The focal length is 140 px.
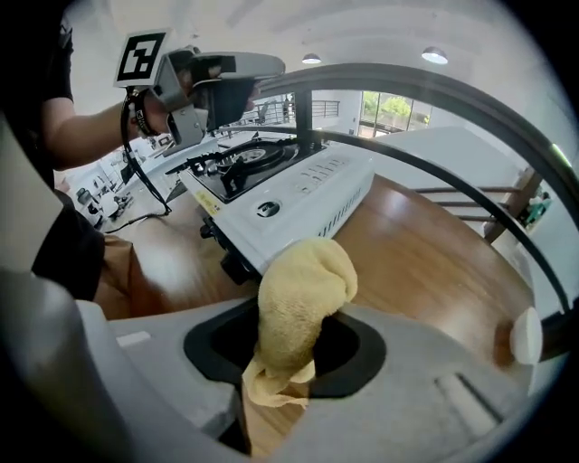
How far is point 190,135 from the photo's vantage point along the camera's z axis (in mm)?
123

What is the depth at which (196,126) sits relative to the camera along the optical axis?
0.121 m

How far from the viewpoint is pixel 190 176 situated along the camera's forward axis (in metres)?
0.223

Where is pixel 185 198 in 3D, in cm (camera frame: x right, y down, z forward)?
(-28.8, -8.5, 33.0)

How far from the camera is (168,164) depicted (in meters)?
0.749

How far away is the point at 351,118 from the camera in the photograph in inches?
212.07

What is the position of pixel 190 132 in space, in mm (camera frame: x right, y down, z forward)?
(-113, -113, 121)

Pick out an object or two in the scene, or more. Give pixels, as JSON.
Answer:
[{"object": "stove", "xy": [291, 201]}, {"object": "cloth", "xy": [304, 290]}]

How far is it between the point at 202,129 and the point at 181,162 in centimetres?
103.2

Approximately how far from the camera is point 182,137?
0.117 meters

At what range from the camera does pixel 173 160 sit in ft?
2.494

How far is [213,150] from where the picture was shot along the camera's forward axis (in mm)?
932
